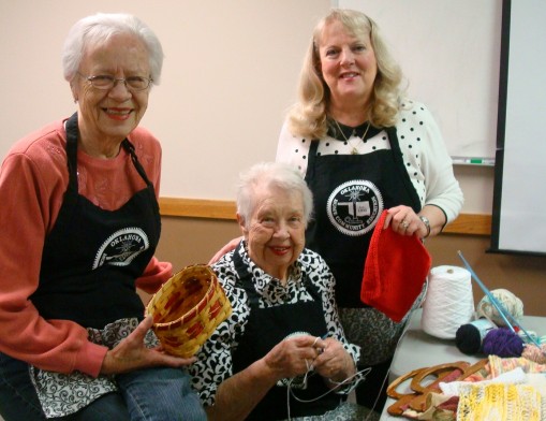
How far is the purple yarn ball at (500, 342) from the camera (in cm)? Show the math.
Endpoints: (482, 342), (524, 342)
Actual size ≈ 11.0 cm
Size in pixels = 524 − 482 = 42 px
Focal length ≈ 640 px
Depth = focal length × actual size ÷ size in pixels = 640 × 11.0 ÷ 42 = 167.6 cm
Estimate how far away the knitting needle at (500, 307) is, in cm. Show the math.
Endpoints: (457, 252), (537, 347)
Actual size ≈ 36.0 cm
Size in pixels = √((537 − 457)² + (347 − 252)²) = 124 px
Depth = focal length × actual size ÷ size in pixels = 640 × 36.0 ÷ 124 = 185.8 cm
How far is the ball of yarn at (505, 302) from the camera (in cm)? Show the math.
Endpoints: (476, 308), (524, 308)
Actual size ≈ 14.2 cm
Size in pixels = 524 − 476 = 48 px
Depth = focal length × actual size ÷ size in pixels = 640 × 14.2 ÷ 48 = 189.3 cm
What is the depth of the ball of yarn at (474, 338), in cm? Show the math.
Endpoints: (484, 318), (463, 353)
Actual size ≈ 11.3 cm
Size in pixels = √((484 − 463)² + (353 − 318)²) = 41 px
Depth = focal length × actual size ÷ size in pixels = 640 × 11.3 ÷ 41 = 176.4 cm
